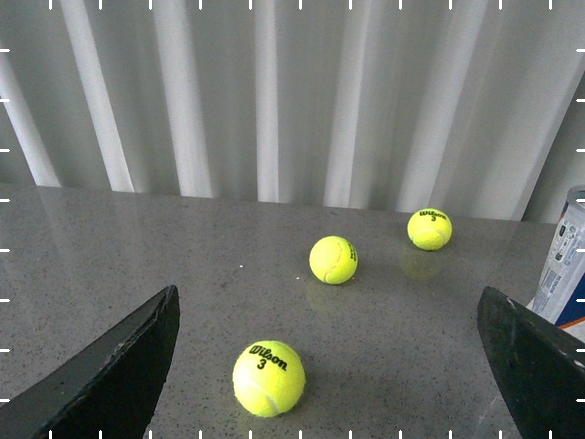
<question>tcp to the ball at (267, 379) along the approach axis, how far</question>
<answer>13.3 centimetres</answer>
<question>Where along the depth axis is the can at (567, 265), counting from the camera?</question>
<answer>33.1 centimetres</answer>
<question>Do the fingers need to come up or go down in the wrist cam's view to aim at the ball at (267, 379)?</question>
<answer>down</answer>
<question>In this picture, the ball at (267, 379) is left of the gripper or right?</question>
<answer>left</answer>
